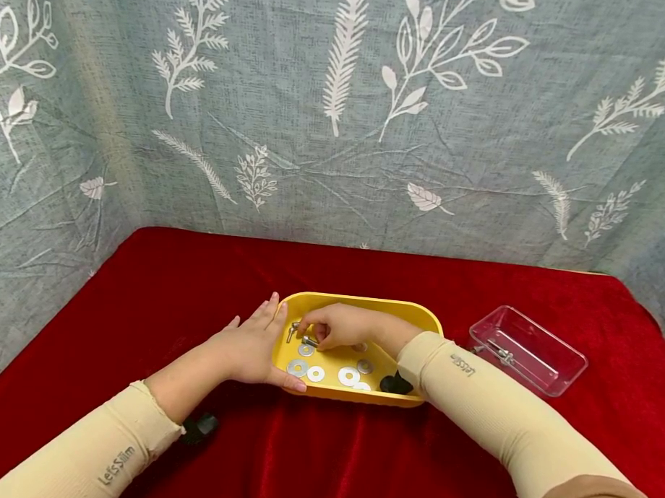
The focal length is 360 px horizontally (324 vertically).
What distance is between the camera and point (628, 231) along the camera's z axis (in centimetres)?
68.6

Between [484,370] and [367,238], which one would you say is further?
[367,238]

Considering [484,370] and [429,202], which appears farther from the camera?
[429,202]

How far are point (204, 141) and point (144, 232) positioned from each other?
27.6 centimetres

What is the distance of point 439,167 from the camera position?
59.3 cm

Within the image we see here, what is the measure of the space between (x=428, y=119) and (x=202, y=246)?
494 mm

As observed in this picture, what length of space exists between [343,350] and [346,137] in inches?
14.57

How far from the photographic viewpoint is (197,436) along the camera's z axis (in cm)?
40.5

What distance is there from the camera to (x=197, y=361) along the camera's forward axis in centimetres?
38.1

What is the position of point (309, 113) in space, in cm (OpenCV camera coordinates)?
(-3.5, -22.9, 53.9)

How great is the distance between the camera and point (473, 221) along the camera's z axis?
673mm

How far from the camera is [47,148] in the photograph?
471 mm

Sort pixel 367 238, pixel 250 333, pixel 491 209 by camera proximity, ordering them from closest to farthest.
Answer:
pixel 250 333 → pixel 491 209 → pixel 367 238

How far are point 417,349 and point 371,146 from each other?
0.351 meters

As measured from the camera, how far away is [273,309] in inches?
20.41

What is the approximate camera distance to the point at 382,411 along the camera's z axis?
48.2cm

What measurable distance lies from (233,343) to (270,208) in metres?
0.332

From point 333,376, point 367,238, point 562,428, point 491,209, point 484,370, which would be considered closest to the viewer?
point 562,428

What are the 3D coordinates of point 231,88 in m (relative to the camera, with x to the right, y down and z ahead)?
(-0.148, -0.262, 0.520)

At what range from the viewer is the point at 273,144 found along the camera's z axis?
578 millimetres

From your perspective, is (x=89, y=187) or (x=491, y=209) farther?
(x=491, y=209)

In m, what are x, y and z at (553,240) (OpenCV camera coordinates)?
(0.426, -0.019, 0.695)

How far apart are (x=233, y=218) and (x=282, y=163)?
184 millimetres
